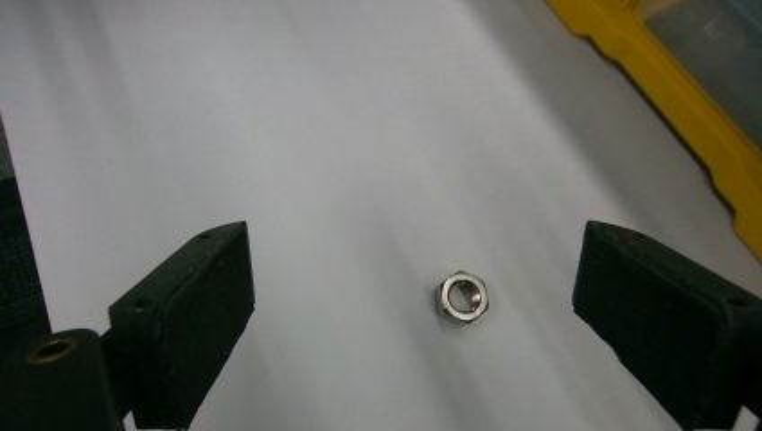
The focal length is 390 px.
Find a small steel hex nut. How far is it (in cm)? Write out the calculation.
Pixel: (464, 282)
Edge pixels: (435, 297), (487, 297)
Apparent span = 487 - 435 = 52 px
Real span: about 2.3 cm
Depth = focal length * real span / apparent span = 390 * 2.3 / 52 = 17.2 cm
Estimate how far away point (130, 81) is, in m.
0.206
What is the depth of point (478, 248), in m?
0.189
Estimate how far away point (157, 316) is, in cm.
6.0
